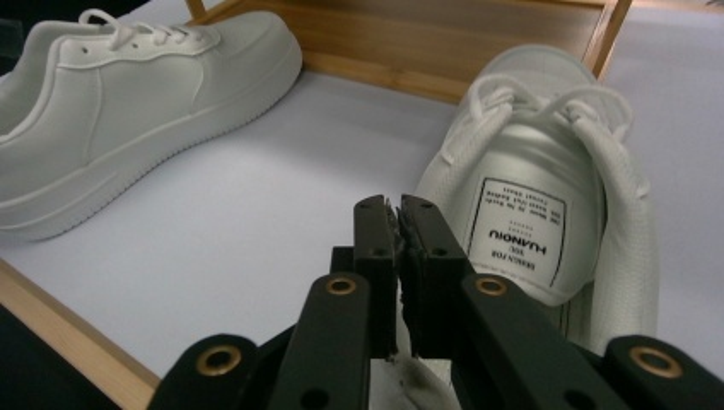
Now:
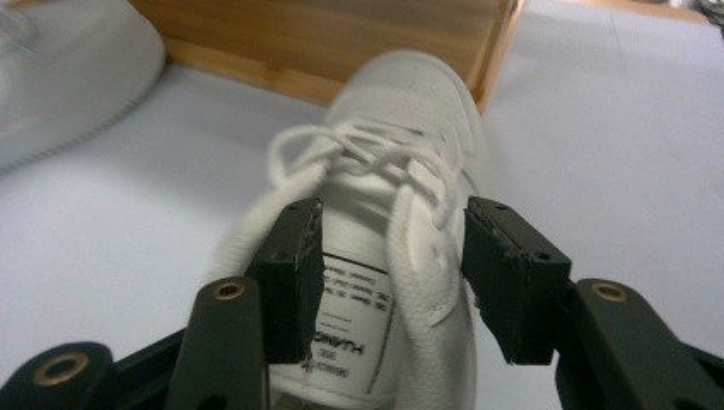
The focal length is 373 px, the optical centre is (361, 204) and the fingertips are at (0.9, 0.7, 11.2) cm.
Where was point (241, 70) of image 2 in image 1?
[368, 73]
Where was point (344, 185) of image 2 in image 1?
[509, 135]
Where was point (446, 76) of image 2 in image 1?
[571, 62]
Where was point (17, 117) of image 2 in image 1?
[204, 103]
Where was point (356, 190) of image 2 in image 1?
[518, 138]
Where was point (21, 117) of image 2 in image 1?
[206, 103]
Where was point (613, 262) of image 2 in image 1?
out of view
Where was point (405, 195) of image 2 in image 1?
[583, 122]
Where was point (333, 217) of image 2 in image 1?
[505, 157]
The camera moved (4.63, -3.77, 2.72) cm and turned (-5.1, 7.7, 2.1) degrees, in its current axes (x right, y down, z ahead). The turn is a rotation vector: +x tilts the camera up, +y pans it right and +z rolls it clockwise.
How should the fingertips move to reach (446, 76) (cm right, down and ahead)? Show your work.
In image 1: (571, 62)
Lens distortion: small
Corrected for the turn = (571, 62) rotated by (5.1, -7.7, -2.1) degrees = (510, 26)
Disparity in x = 510 - 446 = 64 px
Pixels from centre = 510 - 361 = 149 px
Depth = (focal length * move right - pixels from centre * move ahead) / disparity = (373 * 4.63 - 149 * 2.72) / 64 = (1726.99 - 405.28) / 64 = 1321.71 / 64 = 20.7 cm
Right of the camera = (x - centre x) * depth / focal length = (446 - 361) * 20.7 / 373 = 4.7 cm
Down from the camera = (y - centre y) * depth / focal length = (76 - 204) * 20.7 / 373 = -7.1 cm
From the fingertips = (right, down, depth) - fingertips = (4.7, -7.1, 20.7) - (0.9, 0.7, 11.2) = (3.8, -7.8, 9.5) cm
If I closed now, would that point be between the fingertips? no
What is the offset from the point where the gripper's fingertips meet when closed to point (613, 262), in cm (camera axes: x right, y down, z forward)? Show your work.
In image 1: out of view, so can't triangulate
Depth ~ 20.6 cm
Right of the camera ~ 14.1 cm
Down from the camera ~ 3.2 cm
From the fingertips = (right, down, depth) - fingertips = (14.1, 3.2, 20.6) - (0.9, 0.7, 11.2) = (13.2, 2.5, 9.4) cm
If I closed now, would that point be between the fingertips? no
